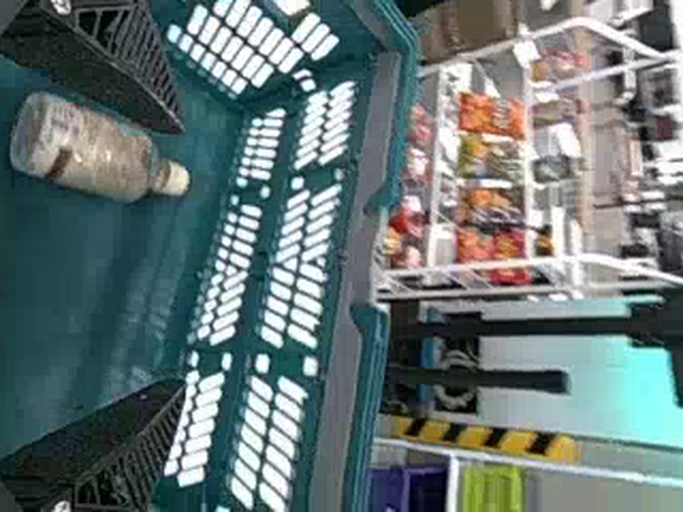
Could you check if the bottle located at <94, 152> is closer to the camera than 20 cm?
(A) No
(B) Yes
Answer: (A)
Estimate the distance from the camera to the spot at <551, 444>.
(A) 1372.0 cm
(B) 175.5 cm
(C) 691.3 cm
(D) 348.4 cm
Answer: (B)
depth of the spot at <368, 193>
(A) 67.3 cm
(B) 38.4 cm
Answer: (B)
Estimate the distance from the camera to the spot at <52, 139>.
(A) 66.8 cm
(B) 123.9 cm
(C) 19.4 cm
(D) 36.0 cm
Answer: (D)
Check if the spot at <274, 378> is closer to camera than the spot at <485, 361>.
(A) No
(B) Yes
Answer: (B)
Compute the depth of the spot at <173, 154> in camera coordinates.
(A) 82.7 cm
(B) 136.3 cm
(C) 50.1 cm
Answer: (C)
